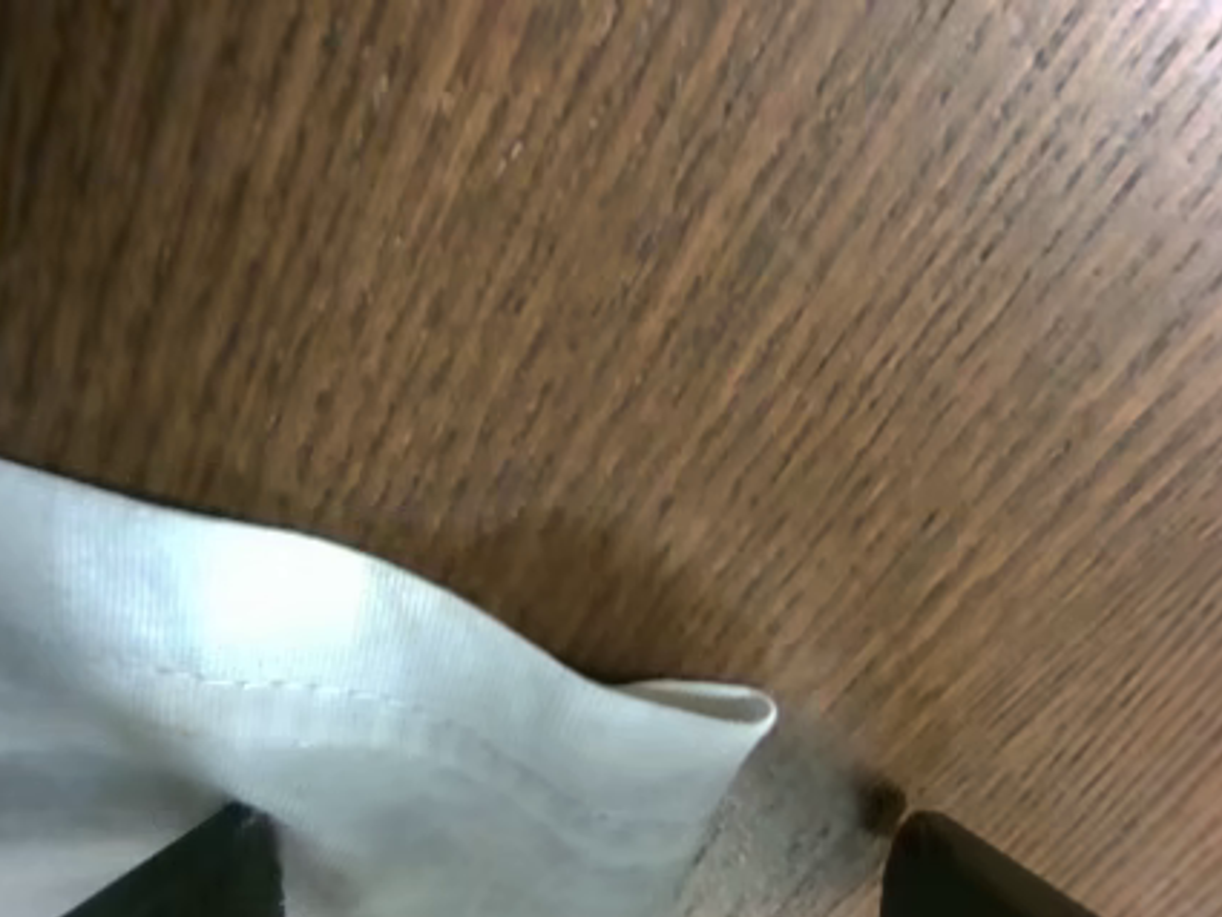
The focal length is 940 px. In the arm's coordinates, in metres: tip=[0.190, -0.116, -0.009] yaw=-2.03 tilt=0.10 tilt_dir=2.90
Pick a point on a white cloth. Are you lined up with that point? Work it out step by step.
White cloth: at (4, 662)
Going straight down, the gripper lands at: (579, 850)
Gap right in the image ≈ -0.050 m
Gap up in the image ≈ 0.025 m
Image right, in the arm's axes = (cos(yaw), sin(yaw)) = (cos(-2.03), sin(-2.03)) = (-0.443, -0.896)
Image up, in the arm's axes = (-sin(yaw), cos(yaw)) = (0.896, -0.443)
Move = gap right · image right + gap up · image up = -0.050 · (-0.443, -0.896) + 0.025 · (0.896, -0.443) = (0.045, 0.034) m
Target = tip + move = (0.190, -0.116) + (0.045, 0.034) = (0.235, -0.082) m
Distance to move = √(0.045² + 0.034²) = 0.056 m
Lined up (within 0.02 m)? 0.056 ≥ 0.02, so no
